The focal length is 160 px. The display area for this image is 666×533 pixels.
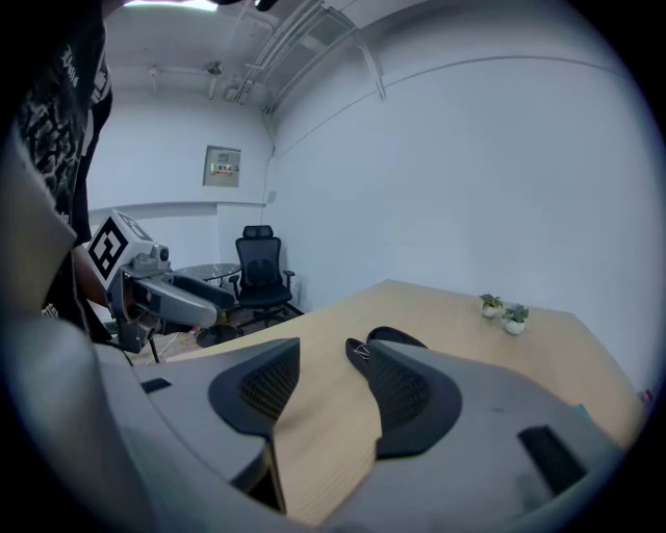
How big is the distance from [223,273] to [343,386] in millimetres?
1354

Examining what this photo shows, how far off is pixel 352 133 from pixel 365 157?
28.5cm

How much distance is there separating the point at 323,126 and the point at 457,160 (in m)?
1.261

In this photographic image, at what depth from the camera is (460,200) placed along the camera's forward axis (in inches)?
24.70

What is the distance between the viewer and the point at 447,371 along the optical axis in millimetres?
56

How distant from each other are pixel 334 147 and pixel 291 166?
2.388 ft

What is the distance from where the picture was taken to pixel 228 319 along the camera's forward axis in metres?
1.715

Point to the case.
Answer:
(364,348)

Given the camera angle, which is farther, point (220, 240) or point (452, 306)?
point (220, 240)

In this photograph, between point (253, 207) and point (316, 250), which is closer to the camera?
point (316, 250)

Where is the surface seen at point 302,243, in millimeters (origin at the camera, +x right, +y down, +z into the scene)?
(-327, -197, 1663)

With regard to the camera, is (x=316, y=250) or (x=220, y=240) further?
(x=220, y=240)

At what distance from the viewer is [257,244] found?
5.764ft

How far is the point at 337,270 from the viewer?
1319 millimetres

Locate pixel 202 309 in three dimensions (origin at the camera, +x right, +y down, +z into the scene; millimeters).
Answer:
(-128, 48, 124)

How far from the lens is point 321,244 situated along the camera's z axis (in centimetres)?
143.6

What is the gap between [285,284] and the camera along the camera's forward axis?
202.6 centimetres

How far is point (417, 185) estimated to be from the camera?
30.48 inches
